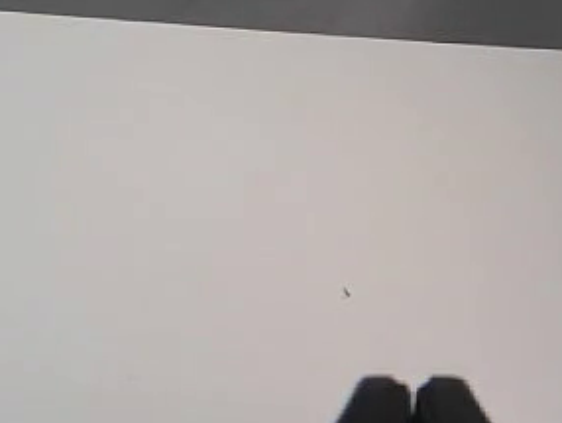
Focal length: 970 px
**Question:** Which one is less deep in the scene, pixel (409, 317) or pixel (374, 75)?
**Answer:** Pixel (409, 317)

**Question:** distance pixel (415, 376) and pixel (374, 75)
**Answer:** 29.1 cm

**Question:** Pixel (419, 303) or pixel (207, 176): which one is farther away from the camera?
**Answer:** Pixel (207, 176)

